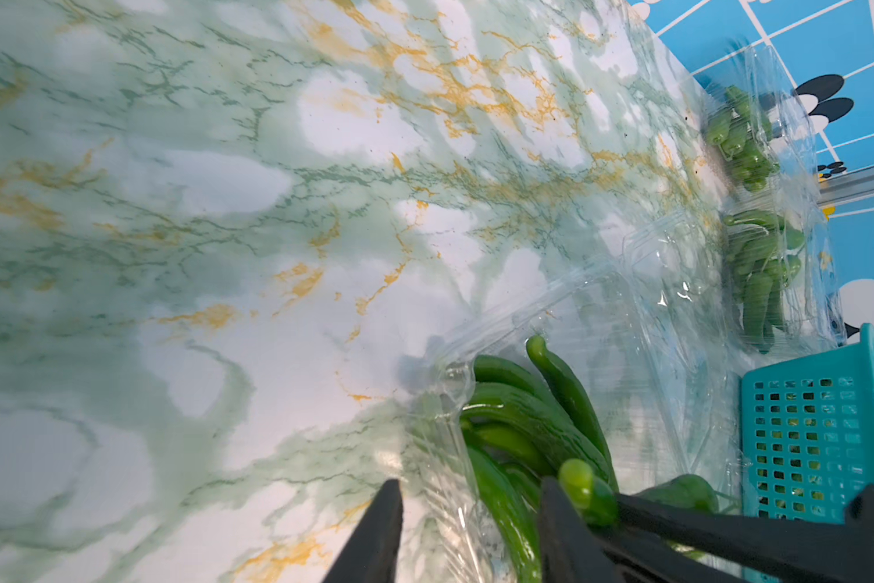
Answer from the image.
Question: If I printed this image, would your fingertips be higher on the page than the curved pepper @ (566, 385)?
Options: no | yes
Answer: no

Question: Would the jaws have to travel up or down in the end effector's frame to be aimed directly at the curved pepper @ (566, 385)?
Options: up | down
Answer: down

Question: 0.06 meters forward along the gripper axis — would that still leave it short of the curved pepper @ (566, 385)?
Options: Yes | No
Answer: Yes

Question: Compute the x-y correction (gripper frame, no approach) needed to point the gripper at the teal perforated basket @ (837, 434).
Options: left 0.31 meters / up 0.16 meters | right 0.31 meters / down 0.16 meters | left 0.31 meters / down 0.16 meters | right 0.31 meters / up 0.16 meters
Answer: right 0.31 meters / down 0.16 meters

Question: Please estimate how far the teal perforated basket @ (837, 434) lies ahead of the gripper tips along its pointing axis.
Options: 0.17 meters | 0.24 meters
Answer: 0.17 meters

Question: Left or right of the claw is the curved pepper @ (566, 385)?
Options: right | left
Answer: right

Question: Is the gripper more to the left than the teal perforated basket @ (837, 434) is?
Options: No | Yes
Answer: Yes

